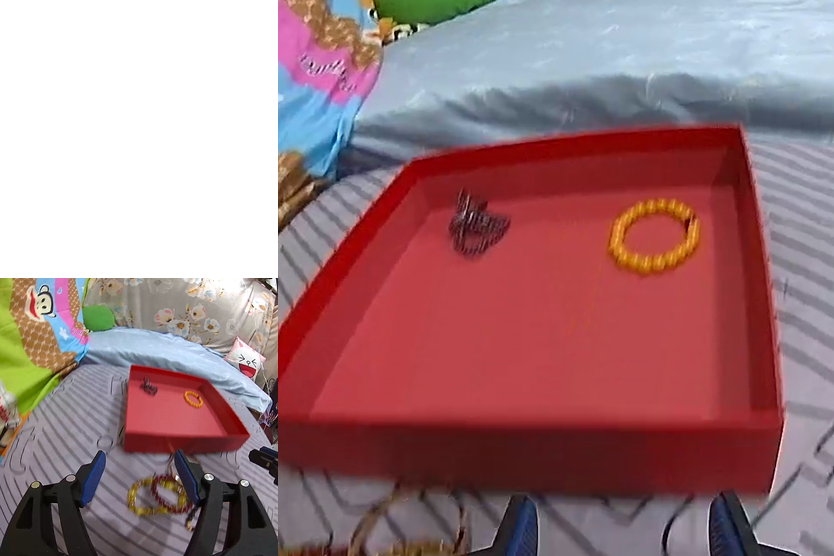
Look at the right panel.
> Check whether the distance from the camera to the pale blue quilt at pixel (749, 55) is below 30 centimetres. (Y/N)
N
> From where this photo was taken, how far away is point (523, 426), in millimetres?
169 millimetres
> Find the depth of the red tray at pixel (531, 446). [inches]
6.9 inches
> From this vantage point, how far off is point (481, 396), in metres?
0.253 metres
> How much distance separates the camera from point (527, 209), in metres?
0.381 metres
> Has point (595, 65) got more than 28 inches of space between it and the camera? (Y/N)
N
